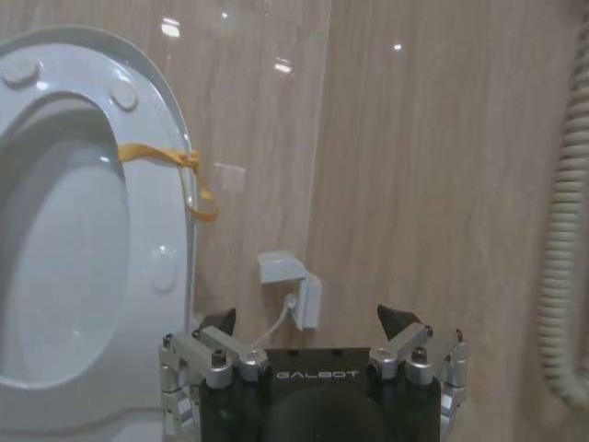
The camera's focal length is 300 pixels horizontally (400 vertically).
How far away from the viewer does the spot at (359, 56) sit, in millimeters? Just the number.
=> 726
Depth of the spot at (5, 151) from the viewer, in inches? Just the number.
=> 15.9
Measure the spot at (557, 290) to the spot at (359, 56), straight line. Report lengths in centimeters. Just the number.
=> 58.8
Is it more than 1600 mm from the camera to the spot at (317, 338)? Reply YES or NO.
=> NO
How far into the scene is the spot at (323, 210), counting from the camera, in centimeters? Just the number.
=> 83.1
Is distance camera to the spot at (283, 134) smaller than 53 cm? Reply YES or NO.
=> NO
